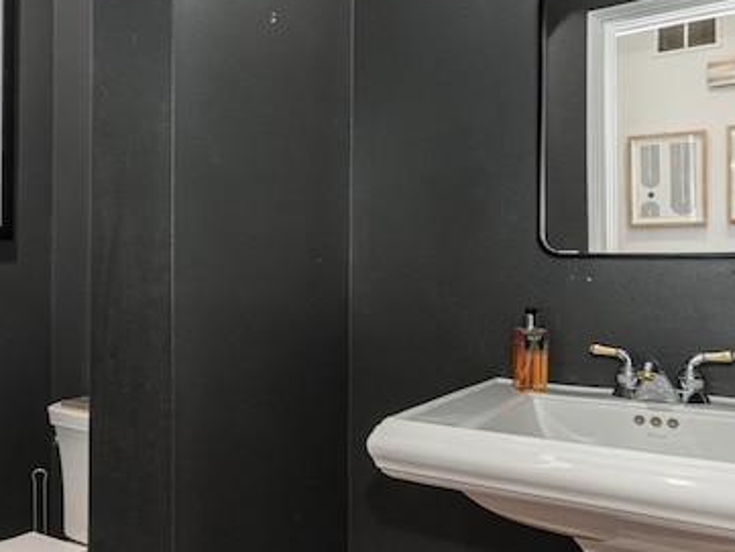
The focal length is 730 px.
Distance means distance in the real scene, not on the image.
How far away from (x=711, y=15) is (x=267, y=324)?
104 centimetres

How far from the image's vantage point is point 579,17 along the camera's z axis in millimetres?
1601

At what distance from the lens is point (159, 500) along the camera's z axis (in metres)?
1.25

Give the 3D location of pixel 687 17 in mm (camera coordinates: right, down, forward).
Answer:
(610, -500, 1527)

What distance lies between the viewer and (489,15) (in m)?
1.67

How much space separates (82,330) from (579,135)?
161 centimetres

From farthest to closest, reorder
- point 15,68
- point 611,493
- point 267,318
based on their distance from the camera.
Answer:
point 15,68, point 267,318, point 611,493

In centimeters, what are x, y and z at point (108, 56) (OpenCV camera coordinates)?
(-48, -41, 132)

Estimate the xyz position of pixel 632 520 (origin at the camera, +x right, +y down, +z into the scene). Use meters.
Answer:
(0.36, 0.34, 1.06)

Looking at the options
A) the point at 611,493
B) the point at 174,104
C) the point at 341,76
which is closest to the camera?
the point at 611,493

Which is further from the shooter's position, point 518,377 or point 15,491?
point 15,491

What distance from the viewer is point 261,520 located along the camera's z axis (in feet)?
4.83

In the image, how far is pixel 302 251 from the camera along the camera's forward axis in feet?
5.24

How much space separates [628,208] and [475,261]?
32 centimetres

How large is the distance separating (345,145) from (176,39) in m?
0.60

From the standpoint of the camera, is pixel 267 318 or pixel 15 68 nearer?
pixel 267 318

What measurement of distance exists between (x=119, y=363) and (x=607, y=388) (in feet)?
3.20

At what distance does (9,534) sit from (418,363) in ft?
4.81

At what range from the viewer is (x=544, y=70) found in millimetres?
1613

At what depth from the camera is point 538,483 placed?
3.45 feet

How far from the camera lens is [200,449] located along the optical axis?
1.30 m

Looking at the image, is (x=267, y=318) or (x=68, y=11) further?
(x=68, y=11)

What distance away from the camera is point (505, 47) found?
5.43 ft
